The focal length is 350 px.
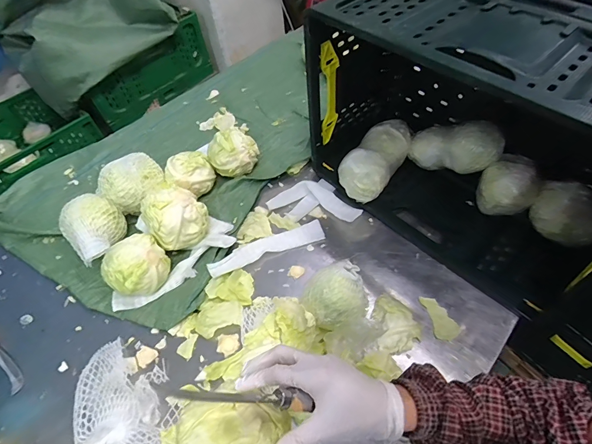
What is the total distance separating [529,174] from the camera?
68.0 cm

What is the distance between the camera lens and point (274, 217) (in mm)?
797

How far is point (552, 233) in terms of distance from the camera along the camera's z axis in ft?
2.21

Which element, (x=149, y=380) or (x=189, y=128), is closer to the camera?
(x=149, y=380)

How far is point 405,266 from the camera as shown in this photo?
0.72 m

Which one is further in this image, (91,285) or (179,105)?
(179,105)

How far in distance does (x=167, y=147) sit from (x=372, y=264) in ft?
2.09

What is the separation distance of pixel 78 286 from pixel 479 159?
860 mm

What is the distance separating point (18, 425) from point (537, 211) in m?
1.02

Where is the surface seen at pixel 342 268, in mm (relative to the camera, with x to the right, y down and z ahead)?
(85, 82, 610)

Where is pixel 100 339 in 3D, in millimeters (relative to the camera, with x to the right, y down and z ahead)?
(-367, 222, 679)

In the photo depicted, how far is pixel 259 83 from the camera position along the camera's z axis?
1.09m

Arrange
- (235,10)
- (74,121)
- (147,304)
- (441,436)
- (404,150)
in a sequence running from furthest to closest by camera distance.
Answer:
(235,10)
(74,121)
(404,150)
(147,304)
(441,436)

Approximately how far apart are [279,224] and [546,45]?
580mm

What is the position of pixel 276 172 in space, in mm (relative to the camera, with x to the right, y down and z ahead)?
(-48, -125, 876)

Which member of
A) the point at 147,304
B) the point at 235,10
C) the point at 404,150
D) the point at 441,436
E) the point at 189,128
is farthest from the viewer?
the point at 235,10

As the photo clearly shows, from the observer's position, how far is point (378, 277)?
0.71 m

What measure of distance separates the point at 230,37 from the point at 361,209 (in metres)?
1.33

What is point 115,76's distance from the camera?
54.83 inches

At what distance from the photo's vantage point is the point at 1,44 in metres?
1.27

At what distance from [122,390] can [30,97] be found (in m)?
1.49

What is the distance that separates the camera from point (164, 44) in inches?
58.06

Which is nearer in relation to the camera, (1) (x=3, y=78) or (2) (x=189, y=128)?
(2) (x=189, y=128)
